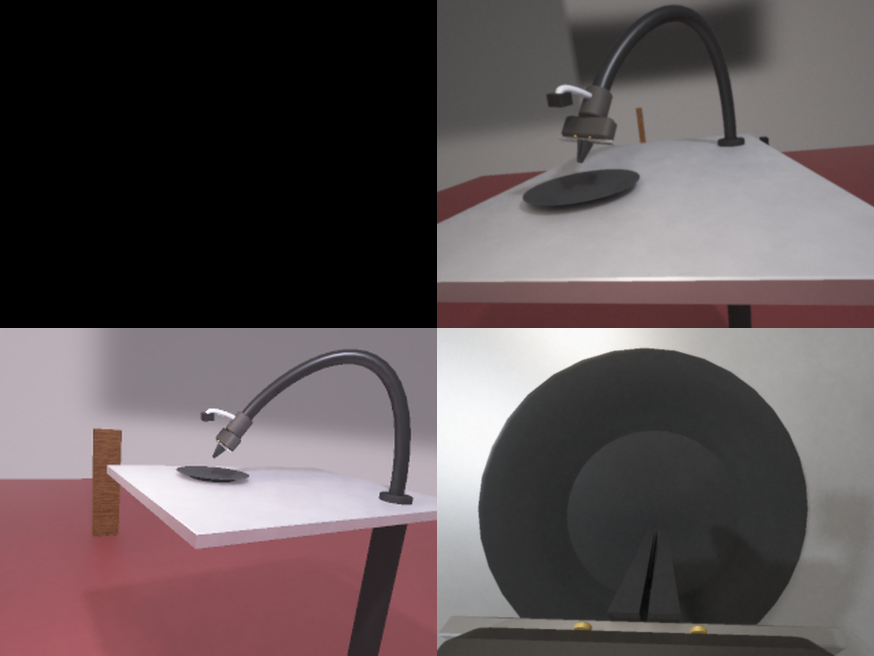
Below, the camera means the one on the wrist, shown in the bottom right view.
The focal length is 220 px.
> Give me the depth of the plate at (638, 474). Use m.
Maybe 0.172m.
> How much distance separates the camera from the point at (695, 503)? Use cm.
The point at (695, 503) sits about 17.4cm away.
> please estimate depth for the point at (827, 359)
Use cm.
Roughly 17.1cm from the viewpoint.
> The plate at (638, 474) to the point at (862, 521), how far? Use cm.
20.4cm
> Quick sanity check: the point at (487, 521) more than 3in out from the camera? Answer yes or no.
Yes
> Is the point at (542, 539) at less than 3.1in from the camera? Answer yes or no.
No
